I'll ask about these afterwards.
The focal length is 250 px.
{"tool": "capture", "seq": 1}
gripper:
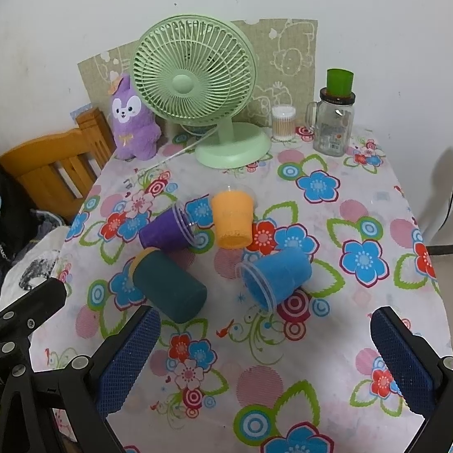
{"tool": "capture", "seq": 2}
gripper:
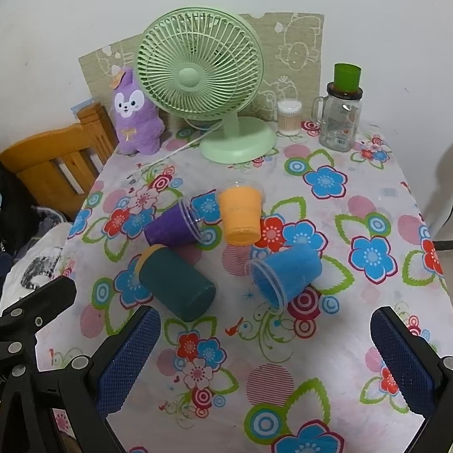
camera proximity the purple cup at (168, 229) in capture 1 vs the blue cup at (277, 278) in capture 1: The blue cup
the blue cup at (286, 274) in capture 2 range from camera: 29.1 cm
